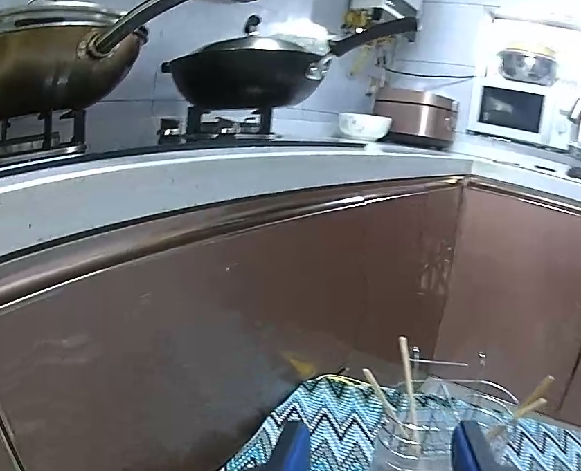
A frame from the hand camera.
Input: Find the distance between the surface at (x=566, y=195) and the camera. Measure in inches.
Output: 37.8 in
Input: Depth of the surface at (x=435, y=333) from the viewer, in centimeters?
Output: 124.1 cm
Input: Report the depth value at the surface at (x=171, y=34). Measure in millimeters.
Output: 937 mm
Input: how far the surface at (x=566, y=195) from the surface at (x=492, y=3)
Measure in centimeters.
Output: 104.0 cm
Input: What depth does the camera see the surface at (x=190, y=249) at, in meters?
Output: 0.404 m
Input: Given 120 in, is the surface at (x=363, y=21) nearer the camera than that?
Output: yes
